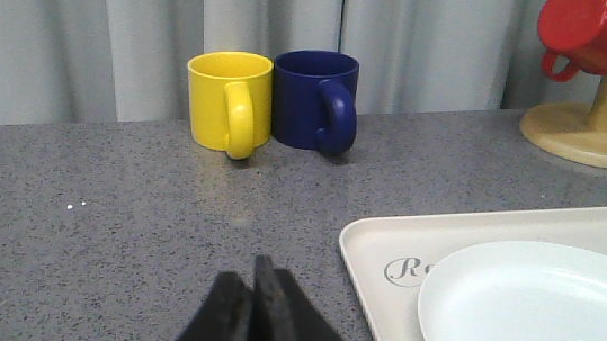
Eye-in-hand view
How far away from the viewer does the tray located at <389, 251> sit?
Somewhere near 424 millimeters.
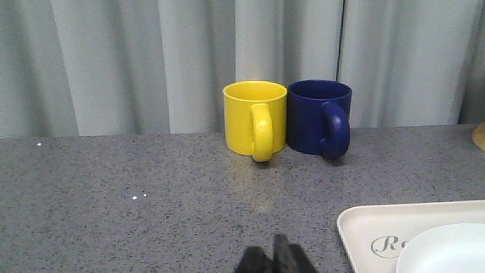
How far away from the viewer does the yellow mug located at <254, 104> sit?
Somewhere near 532 millimeters.
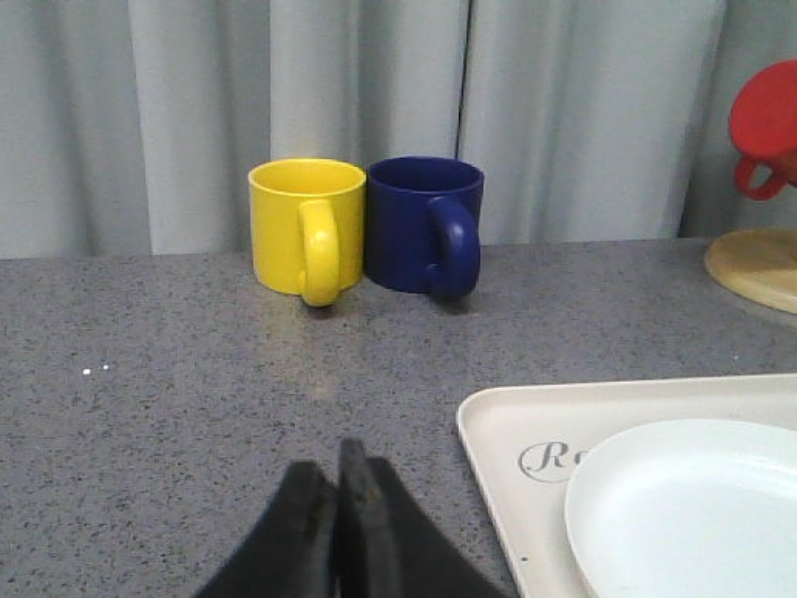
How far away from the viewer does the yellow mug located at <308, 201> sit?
Somewhere near 531 millimeters.
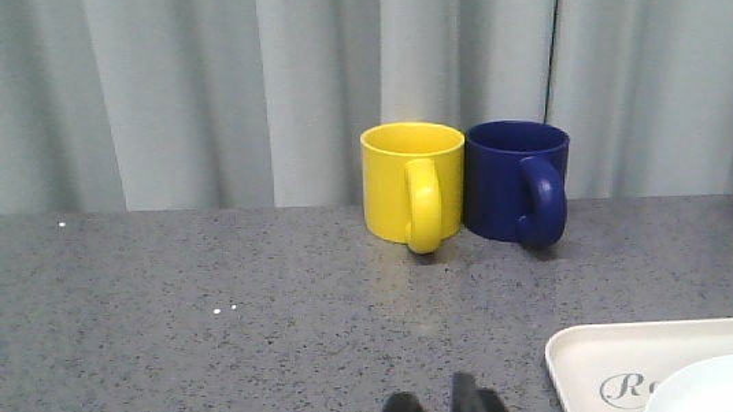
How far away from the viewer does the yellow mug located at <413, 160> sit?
Somewhere near 532 millimeters.
